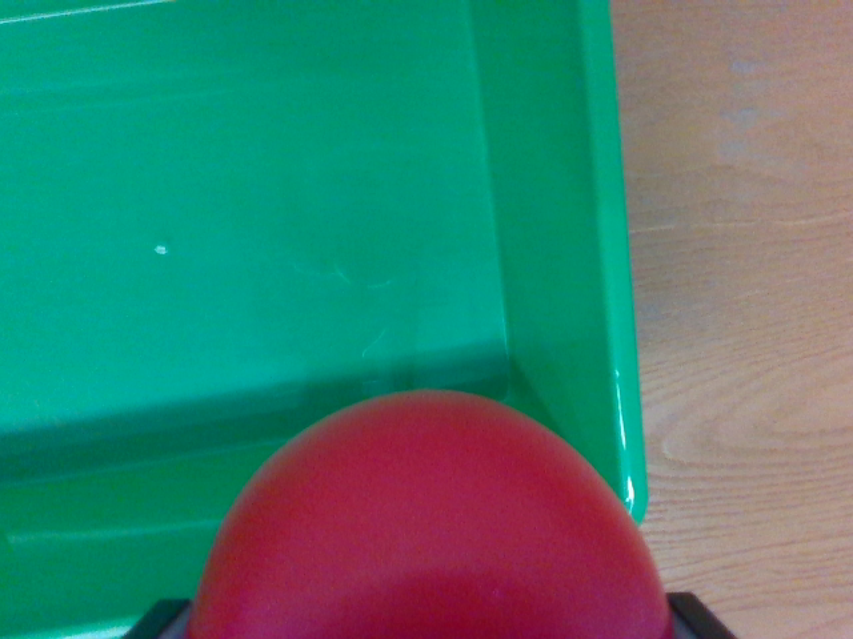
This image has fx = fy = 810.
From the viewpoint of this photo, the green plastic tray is 41.8 cm away.
